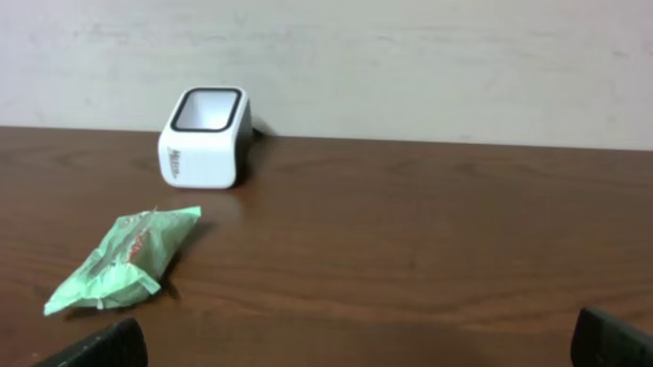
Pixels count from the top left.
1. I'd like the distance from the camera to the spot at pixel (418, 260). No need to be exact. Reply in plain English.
The camera is 38 cm from the spot at pixel (418, 260).
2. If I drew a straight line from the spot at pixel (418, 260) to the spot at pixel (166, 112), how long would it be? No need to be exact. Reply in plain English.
My estimate is 45 cm.
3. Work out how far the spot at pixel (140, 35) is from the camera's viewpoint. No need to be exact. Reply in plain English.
Looks like 60 cm.
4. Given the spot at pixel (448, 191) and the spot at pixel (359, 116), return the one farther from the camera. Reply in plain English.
The more distant is the spot at pixel (359, 116).
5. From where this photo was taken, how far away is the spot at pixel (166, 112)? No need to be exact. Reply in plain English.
Approximately 65 cm.
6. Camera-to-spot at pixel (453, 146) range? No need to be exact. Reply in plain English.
That's 59 cm.
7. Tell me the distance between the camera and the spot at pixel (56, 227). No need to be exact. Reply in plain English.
Close to 45 cm.
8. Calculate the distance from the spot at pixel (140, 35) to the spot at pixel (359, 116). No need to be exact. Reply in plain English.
About 32 cm, straight-line.
